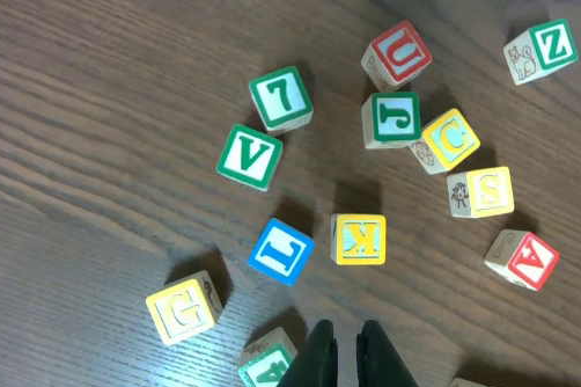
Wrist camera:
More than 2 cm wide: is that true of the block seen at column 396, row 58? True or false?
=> true
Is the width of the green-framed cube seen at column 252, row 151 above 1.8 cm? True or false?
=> true
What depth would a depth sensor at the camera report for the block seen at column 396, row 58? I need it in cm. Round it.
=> approx. 23 cm
